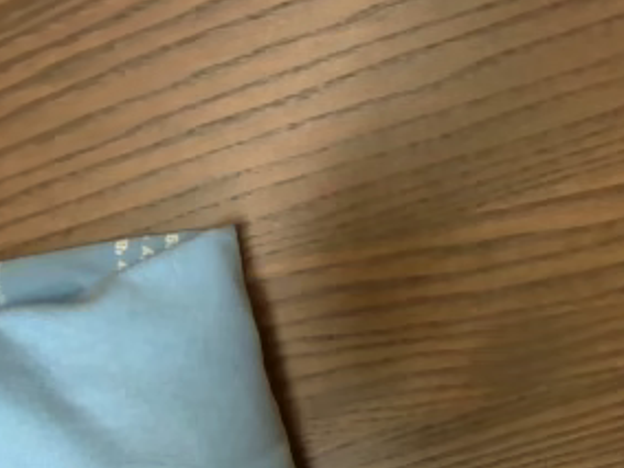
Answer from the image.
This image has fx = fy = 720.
depth from camera for pixel column 524, row 69
Measure in mm.

Around 249 mm.

What's the camera depth reading for pixel column 49, row 198, in mm?

That's 261 mm.

I need the actual distance from pixel column 524, row 69 to pixel column 203, row 141, not the on-screen one. Measure in mm.

Just about 115 mm.

Pixel column 71, row 130 to pixel column 583, row 154, how far, in mm?

Roughly 181 mm.

What distance is pixel column 148, row 359 from the camera at, in mm?

Estimated at 264 mm.

